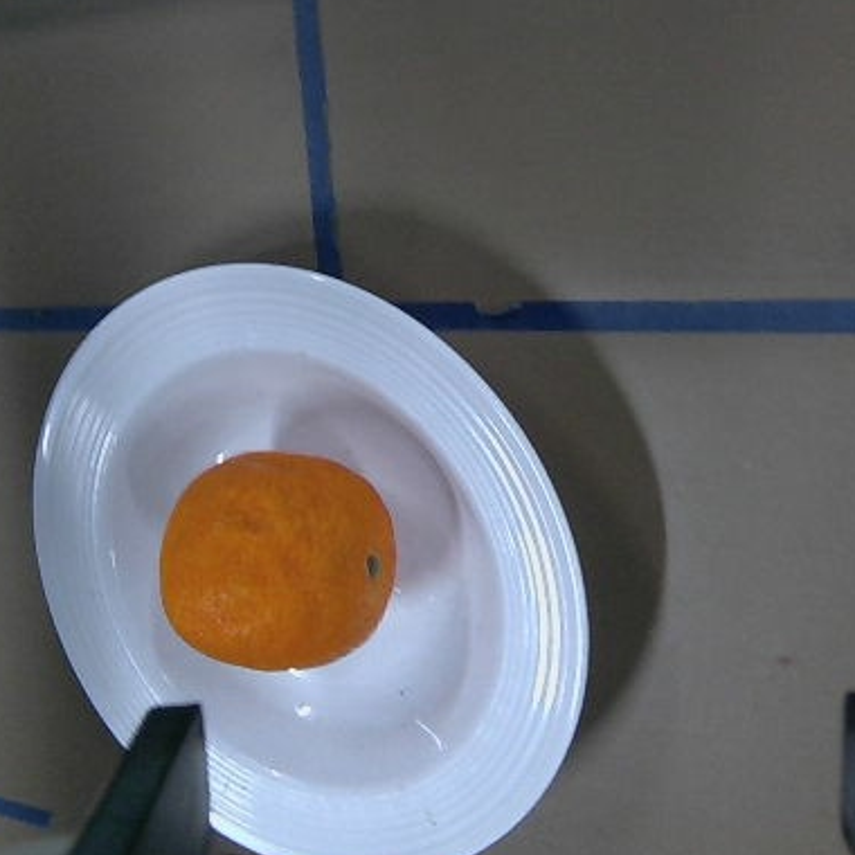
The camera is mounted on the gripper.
The gripper should point straight at the round plate seen at [388, 759]. How far must it move in each in-plane direction?
left 3.2 centimetres / down 11.2 centimetres

Which way should I jog the tool to line it up with the orange seen at [280, 545], left or right?
left

Is the gripper going to be short of the round plate seen at [388, 759] even after moving 8.4 centimetres in the direction it points? Return a boolean.
true

Along the approach vector, what's the offset from the TCP to the orange seen at [280, 545]?
15.9 centimetres

